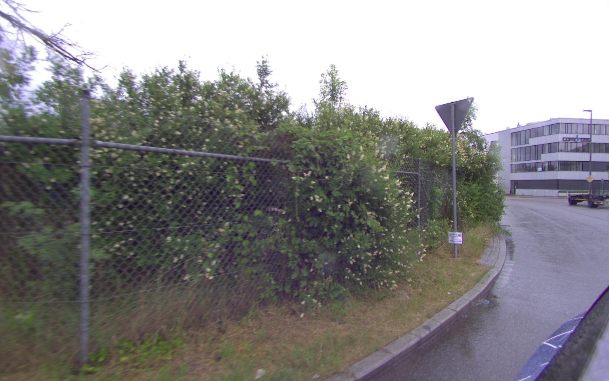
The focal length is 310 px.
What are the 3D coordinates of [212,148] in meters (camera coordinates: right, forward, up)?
(-1.02, 3.64, 0.43)

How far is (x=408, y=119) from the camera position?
7.12 m

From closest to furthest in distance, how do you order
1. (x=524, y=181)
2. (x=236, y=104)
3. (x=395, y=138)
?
(x=236, y=104), (x=395, y=138), (x=524, y=181)

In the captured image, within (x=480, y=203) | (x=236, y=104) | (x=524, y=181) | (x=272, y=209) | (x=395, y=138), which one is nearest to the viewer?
(x=236, y=104)

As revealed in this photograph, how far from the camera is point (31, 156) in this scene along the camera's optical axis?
3120 millimetres

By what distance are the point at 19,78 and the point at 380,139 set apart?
17.5ft

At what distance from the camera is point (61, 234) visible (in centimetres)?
254

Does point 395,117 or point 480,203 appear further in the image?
point 480,203

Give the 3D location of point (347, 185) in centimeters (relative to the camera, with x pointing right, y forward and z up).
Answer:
(57, 381, 2)

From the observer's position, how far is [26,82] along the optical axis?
3.33m

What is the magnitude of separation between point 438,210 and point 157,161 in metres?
6.79

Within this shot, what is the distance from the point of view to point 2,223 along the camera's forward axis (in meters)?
3.02

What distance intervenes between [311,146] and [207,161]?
118 cm

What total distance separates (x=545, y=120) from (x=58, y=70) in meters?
80.9

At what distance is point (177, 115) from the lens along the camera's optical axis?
3528 mm

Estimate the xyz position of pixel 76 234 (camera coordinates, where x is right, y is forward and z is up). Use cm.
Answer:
(-188, 264, -38)

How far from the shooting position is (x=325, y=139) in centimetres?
414

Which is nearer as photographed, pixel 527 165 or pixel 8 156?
pixel 8 156

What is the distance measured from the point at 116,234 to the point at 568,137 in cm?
7868

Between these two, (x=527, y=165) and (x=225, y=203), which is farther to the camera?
(x=527, y=165)

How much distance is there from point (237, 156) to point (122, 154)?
109cm

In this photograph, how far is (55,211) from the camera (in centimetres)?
323

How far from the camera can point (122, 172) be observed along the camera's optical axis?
327 centimetres
